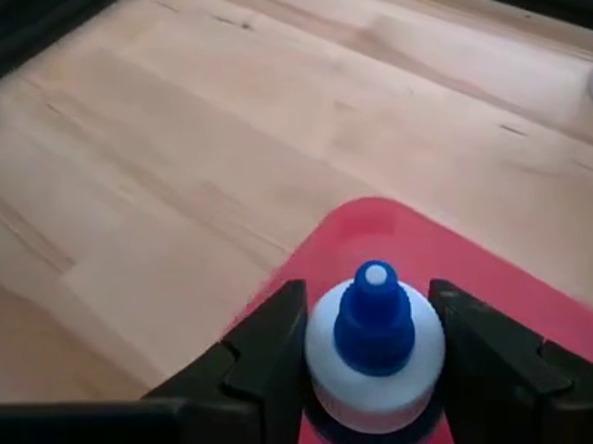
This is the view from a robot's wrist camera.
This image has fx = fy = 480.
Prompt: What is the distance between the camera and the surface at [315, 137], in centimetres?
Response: It's 27.9 centimeters away.

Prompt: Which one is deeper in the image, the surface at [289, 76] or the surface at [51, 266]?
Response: My answer is the surface at [289, 76].

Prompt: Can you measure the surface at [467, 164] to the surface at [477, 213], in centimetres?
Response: It comes to 3.2 centimeters.

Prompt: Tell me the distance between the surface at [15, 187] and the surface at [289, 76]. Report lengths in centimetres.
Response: I get 17.6 centimeters.

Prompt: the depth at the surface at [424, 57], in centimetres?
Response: Roughly 30.4 centimeters.

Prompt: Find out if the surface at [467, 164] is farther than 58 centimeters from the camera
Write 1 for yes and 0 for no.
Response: 0

